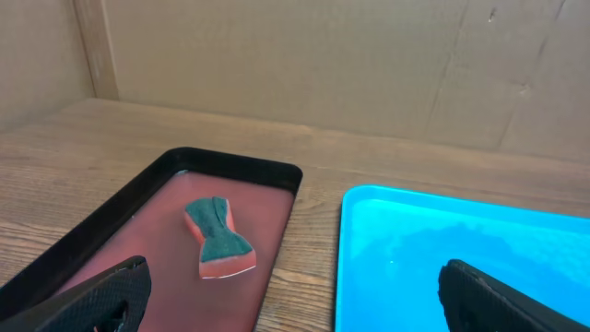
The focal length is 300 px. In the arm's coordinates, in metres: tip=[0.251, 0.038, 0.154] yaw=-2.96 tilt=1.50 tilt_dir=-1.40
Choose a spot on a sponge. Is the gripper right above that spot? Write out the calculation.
Sponge: pixel (228, 254)
Where the gripper would land: below the picture
Offset right in the picture ≈ -0.049 m
Offset up in the picture ≈ 0.132 m
Picture right, in the arm's axes = (cos(yaw), sin(yaw)) = (cos(-2.96), sin(-2.96)) = (-0.984, -0.181)
Picture up, in the arm's axes = (-sin(yaw), cos(yaw)) = (0.181, -0.984)
Move = offset right × picture right + offset up × picture up = -0.049 × (-0.984, -0.181) + 0.132 × (0.181, -0.984) = (0.072, -0.121) m
Target = tip + move = (0.251, 0.038) + (0.072, -0.121) = (0.323, -0.083) m
Length of the move = √(0.072² + (-0.121)²) = 0.141 m
Lined up (within 0.02 m)? 0.141 ≥ 0.02, so no
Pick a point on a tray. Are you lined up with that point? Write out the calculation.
Tray: pixel (408, 230)
Where the gripper would land: below the picture
Offset right in the picture ≈ 0.153 m
Offset up in the picture ≈ 0.208 m
Picture right, in the arm's axes = (cos(yaw), sin(yaw)) = (cos(-2.96), sin(-2.96)) = (-0.984, -0.181)
Picture up, in the arm's axes = (-sin(yaw), cos(yaw)) = (0.181, -0.984)
Move = offset right × picture right + offset up × picture up = 0.153 × (-0.984, -0.181) + 0.208 × (0.181, -0.984) = (-0.113, -0.232) m
Target = tip + move = (0.251, 0.038) + (-0.113, -0.232) = (0.138, -0.194) m
Length of the move = √((-0.113)² + (-0.232)²) = 0.258 m
Lined up (within 0.02 m)? 0.258 ≥ 0.02, so no
